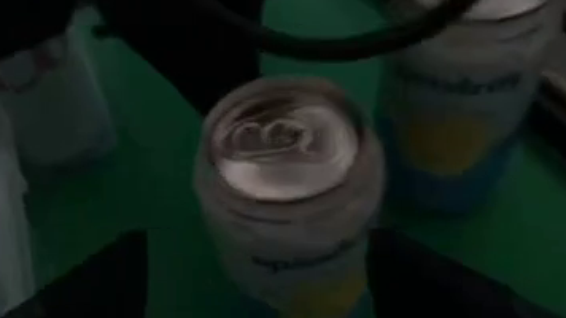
Query: From the surface at 539,11, how far is the surface at 178,213?
A. 12.0 inches
B. 8.0 inches
C. 5.4 inches
Result: B
Query: Say the depth of the surface at 514,91.
A. 15.8 inches
B. 9.0 inches
C. 27.8 inches
D. 49.0 inches
Result: B
Query: Where along the depth axis is the surface at 337,226, counting from the camera?
A. 3.1 inches
B. 6.6 inches
Result: B
Query: Say whether the surface at 539,11 sits closer to the lens than the surface at 388,150 does.
A. No
B. Yes
Result: B
Query: How far away from the viewer does the surface at 178,213 sit?
A. 21.1 inches
B. 7.0 inches
C. 12.1 inches
D. 4.0 inches
Result: C
Query: How far is the surface at 514,91 away from the surface at 550,277?
A. 4.0 inches
B. 2.8 inches
Result: A
Query: Can you tell how far the surface at 45,247 is from the camera?
A. 11.7 inches
B. 8.2 inches
Result: A
